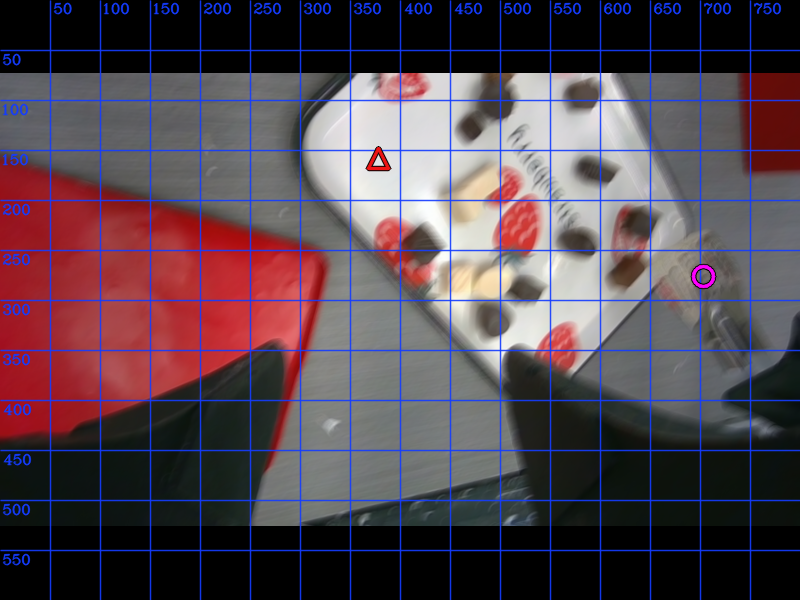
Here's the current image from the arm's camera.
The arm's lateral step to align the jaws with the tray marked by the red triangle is 1.4 centimetres left.
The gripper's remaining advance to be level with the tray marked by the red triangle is 20.7 centimetres.
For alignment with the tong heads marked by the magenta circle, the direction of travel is right.
